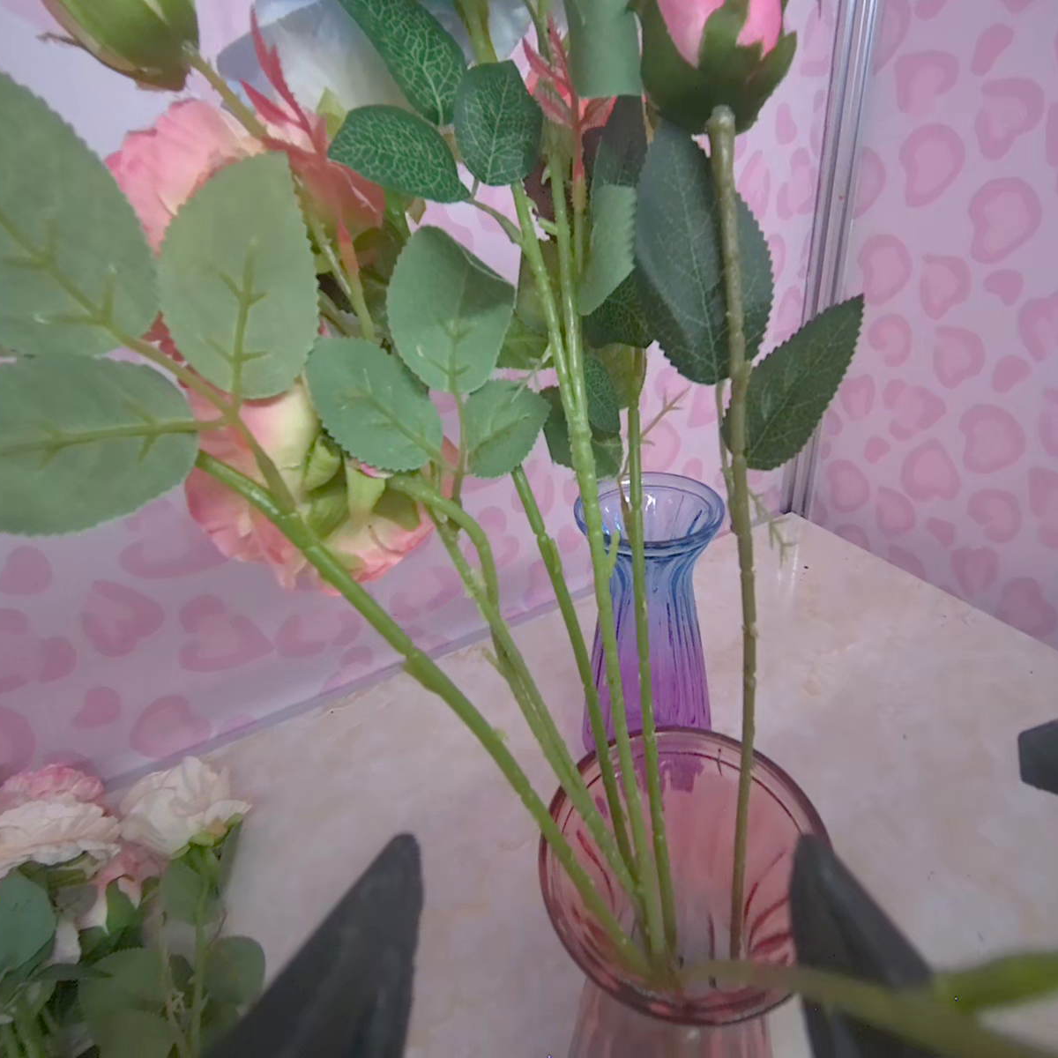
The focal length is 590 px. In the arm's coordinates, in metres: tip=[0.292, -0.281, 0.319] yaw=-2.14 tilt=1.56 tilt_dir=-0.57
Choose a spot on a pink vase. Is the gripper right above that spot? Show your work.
Pink vase: at (714, 1008)
Where the gripper would land: below the image
Gap right in the image: about 0.030 m
Gap up in the image: about 0.029 m
Image right, in the arm's axes = (cos(yaw), sin(yaw)) = (cos(-2.14), sin(-2.14)) = (-0.539, -0.842)
Image up, in the arm's axes = (-sin(yaw), cos(yaw)) = (0.842, -0.539)
Move = gap right * image right + gap up * image up = 0.030 * (-0.539, -0.842) + 0.029 * (0.842, -0.539) = (0.008, -0.041) m
Goal = tip + move = (0.292, -0.281) + (0.008, -0.041) = (0.300, -0.322) m
Distance to move = sqrt(0.008^2 + (-0.041)^2) = 0.042 m
Lined up (within 0.02 m)? 0.042 >= 0.02, so no
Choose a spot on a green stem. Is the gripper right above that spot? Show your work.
Green stem: at (720, 126)
Where the gripper would land: below the image
Gap right in the image: about 0.036 m
Gap up in the image: about 0.129 m
Image right, in the arm's axes = (cos(yaw), sin(yaw)) = (cos(-2.14), sin(-2.14)) = (-0.539, -0.842)
Image up, in the arm's axes = (-sin(yaw), cos(yaw)) = (0.842, -0.539)
Move = gap right * image right + gap up * image up = 0.036 * (-0.539, -0.842) + 0.129 * (0.842, -0.539) = (0.089, -0.100) m
Goal = tip + move = (0.292, -0.281) + (0.089, -0.100) = (0.381, -0.381) m
Distance to move = sqrt(0.089^2 + (-0.100)^2) = 0.134 m
Lined up (within 0.02 m)? 0.134 >= 0.02, so no
